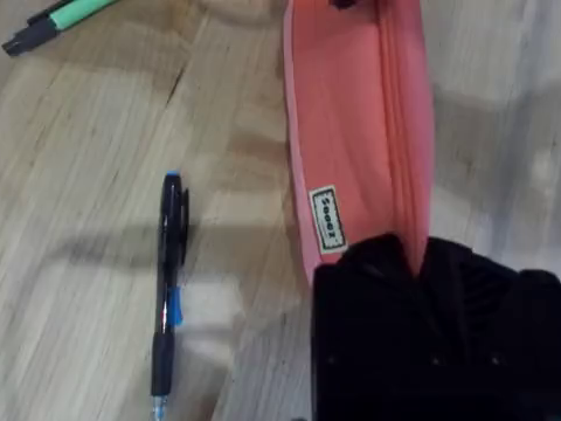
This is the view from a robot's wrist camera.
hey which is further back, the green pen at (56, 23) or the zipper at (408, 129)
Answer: The green pen.
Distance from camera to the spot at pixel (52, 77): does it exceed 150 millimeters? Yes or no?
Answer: Yes.
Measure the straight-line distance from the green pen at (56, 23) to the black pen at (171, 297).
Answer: Around 182 millimeters.
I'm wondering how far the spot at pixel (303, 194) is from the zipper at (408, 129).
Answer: Around 71 millimeters.
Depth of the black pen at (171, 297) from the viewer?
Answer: Around 253 millimeters.
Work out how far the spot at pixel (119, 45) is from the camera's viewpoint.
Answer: Around 282 millimeters.
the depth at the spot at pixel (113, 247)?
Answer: Around 259 millimeters.
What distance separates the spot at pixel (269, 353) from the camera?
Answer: Around 260 millimeters.
